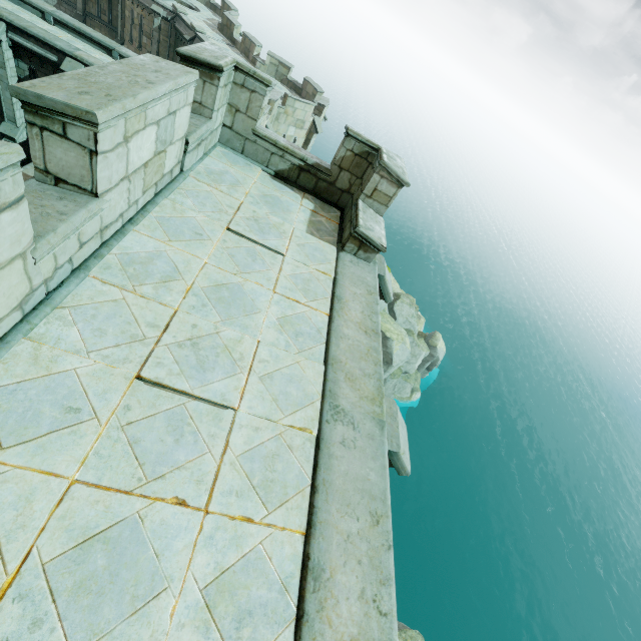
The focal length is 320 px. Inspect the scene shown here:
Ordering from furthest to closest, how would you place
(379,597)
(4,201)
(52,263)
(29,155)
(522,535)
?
(522,535) → (29,155) → (52,263) → (379,597) → (4,201)

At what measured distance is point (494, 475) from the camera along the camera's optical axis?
4181 centimetres

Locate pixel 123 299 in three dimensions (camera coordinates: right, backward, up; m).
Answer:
(-1.95, -3.18, 0.20)

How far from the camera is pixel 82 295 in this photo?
9.90 ft

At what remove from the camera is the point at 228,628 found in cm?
208

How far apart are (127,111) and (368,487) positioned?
13.5 feet

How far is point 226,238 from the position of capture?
4504 mm

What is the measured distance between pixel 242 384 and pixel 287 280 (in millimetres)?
1812

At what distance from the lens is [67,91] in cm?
261

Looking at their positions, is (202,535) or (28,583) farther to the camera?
(202,535)

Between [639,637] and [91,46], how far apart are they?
75.1 metres

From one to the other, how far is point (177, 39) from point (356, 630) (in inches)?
1549

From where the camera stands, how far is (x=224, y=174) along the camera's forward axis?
5477 millimetres

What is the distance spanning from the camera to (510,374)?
2547 inches

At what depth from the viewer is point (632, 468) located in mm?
62719

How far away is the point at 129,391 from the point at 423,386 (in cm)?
4150

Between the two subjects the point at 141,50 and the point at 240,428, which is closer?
the point at 240,428

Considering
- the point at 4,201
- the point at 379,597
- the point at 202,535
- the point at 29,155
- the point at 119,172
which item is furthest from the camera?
the point at 29,155

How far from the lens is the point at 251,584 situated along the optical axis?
2.28 metres

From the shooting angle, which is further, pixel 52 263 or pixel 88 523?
pixel 52 263

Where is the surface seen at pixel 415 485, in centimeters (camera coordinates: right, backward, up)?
(1165, -3944, -2027)

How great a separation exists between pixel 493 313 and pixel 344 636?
8222cm

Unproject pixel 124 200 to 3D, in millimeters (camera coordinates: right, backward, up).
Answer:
(-2157, -3531, 1319)
